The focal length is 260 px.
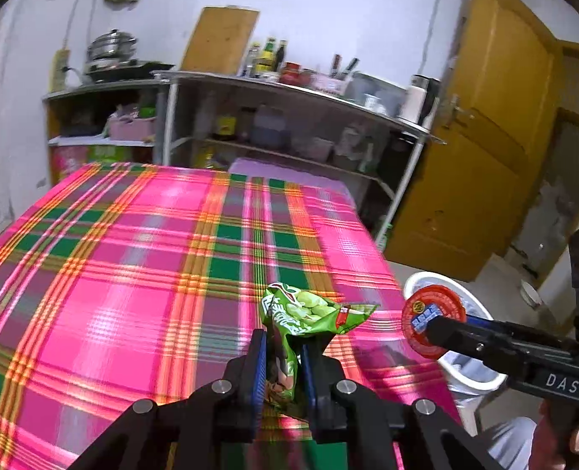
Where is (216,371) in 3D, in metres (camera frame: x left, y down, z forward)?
(0.055, 0.102, 0.170)

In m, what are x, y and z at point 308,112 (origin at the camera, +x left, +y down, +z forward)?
(-0.099, -0.660, 1.277)

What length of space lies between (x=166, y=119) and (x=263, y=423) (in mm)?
1055

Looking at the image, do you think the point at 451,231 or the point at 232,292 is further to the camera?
the point at 451,231

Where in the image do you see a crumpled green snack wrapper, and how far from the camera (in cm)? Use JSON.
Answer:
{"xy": [310, 313], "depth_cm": 11.0}

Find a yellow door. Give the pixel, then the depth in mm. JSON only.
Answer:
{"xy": [478, 143], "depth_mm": 1002}

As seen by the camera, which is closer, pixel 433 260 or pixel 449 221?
pixel 449 221

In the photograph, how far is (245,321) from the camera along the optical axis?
0.718 feet

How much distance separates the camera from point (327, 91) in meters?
1.138

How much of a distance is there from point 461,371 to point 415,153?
0.868 meters

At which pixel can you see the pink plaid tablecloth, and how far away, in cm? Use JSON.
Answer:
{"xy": [120, 269], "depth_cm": 23.0}

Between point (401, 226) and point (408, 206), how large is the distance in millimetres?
120

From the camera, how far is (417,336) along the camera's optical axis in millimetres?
149

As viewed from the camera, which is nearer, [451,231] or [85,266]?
[85,266]

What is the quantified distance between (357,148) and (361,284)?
1.088 meters

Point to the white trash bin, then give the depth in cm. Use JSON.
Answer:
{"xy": [470, 370], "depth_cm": 33.9}

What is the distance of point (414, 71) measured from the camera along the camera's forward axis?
3.718 ft

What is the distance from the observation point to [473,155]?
1039mm

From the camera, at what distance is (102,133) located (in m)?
0.910

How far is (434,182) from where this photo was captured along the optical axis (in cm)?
113.5

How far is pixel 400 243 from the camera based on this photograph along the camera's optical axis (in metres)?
1.316
